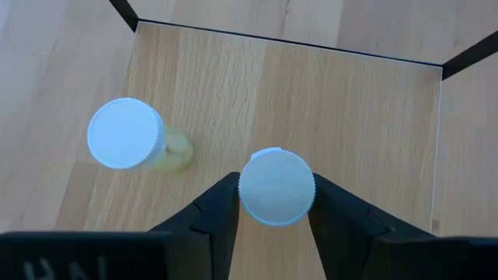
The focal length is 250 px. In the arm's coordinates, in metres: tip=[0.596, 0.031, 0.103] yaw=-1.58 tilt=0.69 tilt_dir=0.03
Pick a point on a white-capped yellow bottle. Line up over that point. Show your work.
White-capped yellow bottle: pixel (275, 187)
Where the gripper would land: (274, 186)
Offset right in the picture ≈ -0.001 m
Offset up in the picture ≈ -0.005 m
Picture right, in the arm's axes = (cos(yaw), sin(yaw)) = (cos(-1.58), sin(-1.58)) = (-0.009, -1.000)
Picture up, in the arm's axes = (-sin(yaw), cos(yaw)) = (1.000, -0.009)
Move = offset right · picture right + offset up · picture up = -0.001 · (-0.009, -1.000) + (-0.005) · (1.000, -0.009) = (-0.005, 0.001) m
Goal = tip + move = (0.596, 0.031) + (-0.005, 0.001) = (0.591, 0.032) m
Length of the move = √((-0.005)² + 0.001²) = 0.005 m
Lined up already (within 0.02 m)? 0.005 < 0.02, so yes
